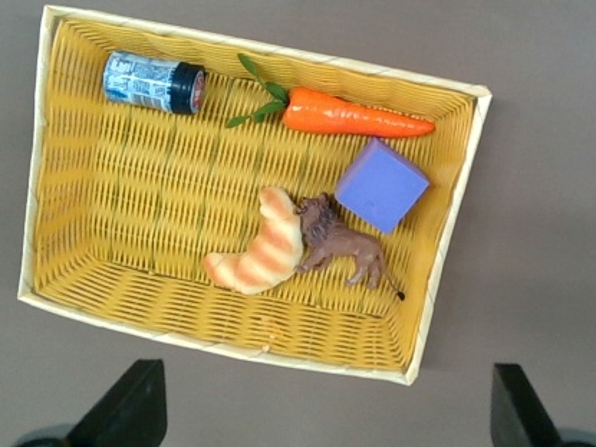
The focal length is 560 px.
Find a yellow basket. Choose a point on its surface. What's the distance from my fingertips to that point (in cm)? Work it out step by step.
Where the fingertips would meet: pixel (334, 375), depth ≈ 16.4 cm
Yellow basket: pixel (140, 191), depth ≈ 56.5 cm
Forward = object depth - fingertip depth = 56.5 - 16.4 = 40.1 cm
Right of the fingertips ≈ -22.5 cm
Down from the fingertips ≈ -4.1 cm
Distance = √(forward² + right² + down²) = √(40.1² + (-22.5)² + (-4.1)²) = 46.2 cm
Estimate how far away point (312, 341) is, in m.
0.551
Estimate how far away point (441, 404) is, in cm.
60.6
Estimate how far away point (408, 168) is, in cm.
49.9
